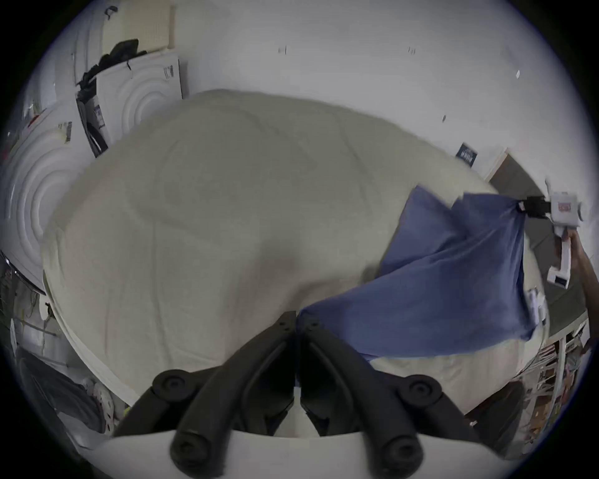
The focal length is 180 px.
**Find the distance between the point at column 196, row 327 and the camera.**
I'd estimate 15.3 cm.

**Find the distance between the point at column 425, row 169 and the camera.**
I'd estimate 43.9 cm.

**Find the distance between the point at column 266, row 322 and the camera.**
I'd estimate 16.7 cm.

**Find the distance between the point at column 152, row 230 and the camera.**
I'd estimate 20.1 cm.

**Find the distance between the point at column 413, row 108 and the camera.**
I'd estimate 66.8 cm.

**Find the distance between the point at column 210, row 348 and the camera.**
I'd estimate 14.4 cm.

